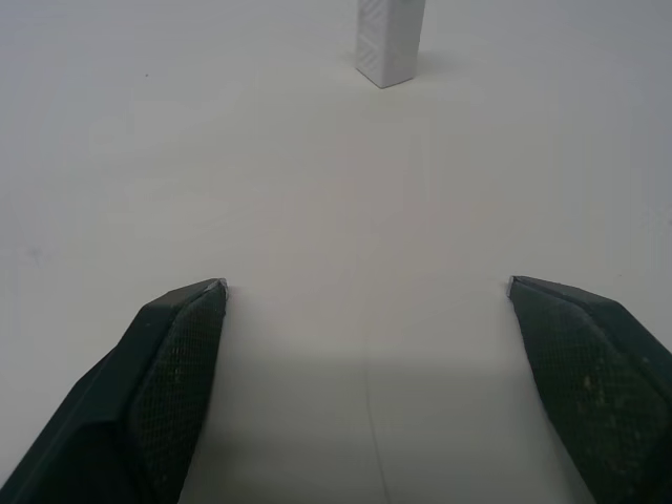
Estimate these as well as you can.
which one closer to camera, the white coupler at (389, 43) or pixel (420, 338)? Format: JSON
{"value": "pixel (420, 338)"}
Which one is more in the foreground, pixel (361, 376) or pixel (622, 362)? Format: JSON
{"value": "pixel (622, 362)"}
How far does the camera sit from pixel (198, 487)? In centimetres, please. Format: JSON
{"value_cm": 7.8}
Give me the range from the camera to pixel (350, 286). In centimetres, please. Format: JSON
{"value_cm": 10.5}
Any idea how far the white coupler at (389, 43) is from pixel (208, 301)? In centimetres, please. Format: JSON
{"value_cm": 11.7}
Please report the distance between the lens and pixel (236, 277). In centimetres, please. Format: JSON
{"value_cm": 10.6}
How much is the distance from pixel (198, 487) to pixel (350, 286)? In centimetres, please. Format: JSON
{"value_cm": 5.4}
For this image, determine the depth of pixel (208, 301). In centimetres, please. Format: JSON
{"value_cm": 8.7}
